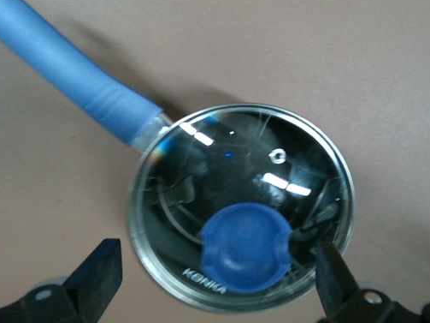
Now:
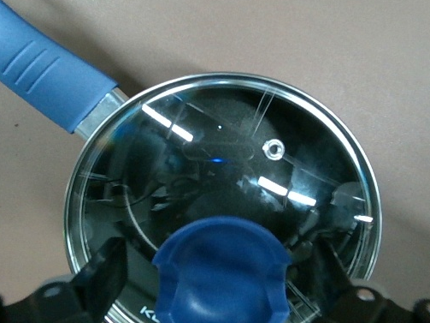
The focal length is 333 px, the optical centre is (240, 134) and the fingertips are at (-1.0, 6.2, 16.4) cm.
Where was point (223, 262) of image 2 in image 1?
[246, 232]
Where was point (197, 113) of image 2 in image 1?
[221, 130]
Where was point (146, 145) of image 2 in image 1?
[188, 155]
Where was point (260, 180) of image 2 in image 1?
[268, 177]
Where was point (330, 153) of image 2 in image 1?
[317, 157]
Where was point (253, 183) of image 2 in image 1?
[264, 180]
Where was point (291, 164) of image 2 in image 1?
[290, 164]
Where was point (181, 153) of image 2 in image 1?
[213, 160]
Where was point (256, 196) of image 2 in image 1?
[264, 188]
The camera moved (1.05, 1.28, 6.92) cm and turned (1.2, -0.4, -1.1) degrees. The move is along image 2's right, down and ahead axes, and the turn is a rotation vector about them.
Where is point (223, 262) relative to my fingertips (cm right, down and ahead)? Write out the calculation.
In image 1: (246, 232)
Lens distortion: small
Corrected for the turn = (246, 232) rotated by (-1.2, 0.4, 1.1) degrees = (246, 240)
Disparity in x = 246 − 223 = 23 px
Pixels from centre = 246 − 240 = 6 px
Depth = (focal length × move right − pixels from centre × move ahead) ÷ disparity = (333 × 1.05 − 6 × 6.92) ÷ 23 = (349.65 − 41.52) ÷ 23 = 308.13 ÷ 23 = 13.4 cm
Right of the camera = (x − centre x) × depth ÷ focal length = (223 − 240) × 13.4 ÷ 333 = -0.7 cm
Down from the camera = (y − centre y) × depth ÷ focal length = (262 − 134) × 13.4 ÷ 333 = 5.2 cm
From the fingertips = (right, down, depth) − fingertips = (-0.7, 5.2, 13.4) − (-1.0, 6.2, 16.4) = (0.3, -1.0, -3.0) cm
Between the fingers? maybe
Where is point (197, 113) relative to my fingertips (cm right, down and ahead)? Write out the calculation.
In image 1: (221, 130)
Lens distortion: small
Corrected for the turn = (221, 130) rotated by (-1.2, 0.4, 1.1) degrees = (223, 137)
Disparity in x = 223 − 197 = 26 px
Pixels from centre = 223 − 240 = -17 px
Depth = (focal length × move right − pixels from centre × move ahead) ÷ disparity = (333 × 1.05 − (-17) × 6.92) ÷ 26 = (349.65 − (-117.64)) ÷ 26 = 467.29 ÷ 26 = 18.0 cm
Right of the camera = (x − centre x) × depth ÷ focal length = (197 − 240) × 18.0 ÷ 333 = -2.3 cm
Down from the camera = (y − centre y) × depth ÷ focal length = (113 − 134) × 18.0 ÷ 333 = -1.1 cm
From the fingertips = (right, down, depth) − fingertips = (-2.3, -1.1, 18.0) − (-1.0, 6.2, 16.4) = (-1.3, -7.3, 1.6) cm
Between the fingers? no
